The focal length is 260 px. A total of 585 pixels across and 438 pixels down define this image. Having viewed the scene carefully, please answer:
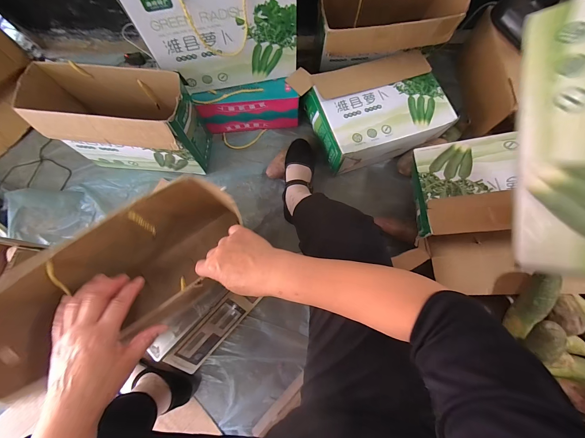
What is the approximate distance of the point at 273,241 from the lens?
0.78m

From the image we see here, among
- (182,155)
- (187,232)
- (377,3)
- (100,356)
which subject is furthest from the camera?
(377,3)

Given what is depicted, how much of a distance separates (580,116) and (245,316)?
734 mm

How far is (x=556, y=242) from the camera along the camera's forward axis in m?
0.31

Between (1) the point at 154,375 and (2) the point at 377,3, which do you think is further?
(2) the point at 377,3

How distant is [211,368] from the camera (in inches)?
27.11

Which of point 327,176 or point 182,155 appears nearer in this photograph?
point 182,155

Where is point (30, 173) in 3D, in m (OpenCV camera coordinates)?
(-0.847, -0.148, 0.844)

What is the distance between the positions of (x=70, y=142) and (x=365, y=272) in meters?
0.85

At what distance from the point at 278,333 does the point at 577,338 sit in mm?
700

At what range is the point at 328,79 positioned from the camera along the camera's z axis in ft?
2.48

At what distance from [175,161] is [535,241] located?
0.80 m

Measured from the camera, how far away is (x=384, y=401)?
0.32 meters

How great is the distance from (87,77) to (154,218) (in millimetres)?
454

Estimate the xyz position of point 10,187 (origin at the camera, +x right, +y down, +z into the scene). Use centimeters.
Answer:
(-87.2, -9.8, 80.9)

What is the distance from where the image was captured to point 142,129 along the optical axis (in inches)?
23.80

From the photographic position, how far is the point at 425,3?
0.78 meters

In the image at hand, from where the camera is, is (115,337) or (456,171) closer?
(115,337)

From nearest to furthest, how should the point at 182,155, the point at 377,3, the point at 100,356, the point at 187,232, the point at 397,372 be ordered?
the point at 100,356, the point at 397,372, the point at 187,232, the point at 182,155, the point at 377,3

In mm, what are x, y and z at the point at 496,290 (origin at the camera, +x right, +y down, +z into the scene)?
(473, 167, 609)

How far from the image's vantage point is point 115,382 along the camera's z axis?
283mm

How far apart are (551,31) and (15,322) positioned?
0.85 m

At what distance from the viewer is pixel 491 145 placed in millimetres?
635
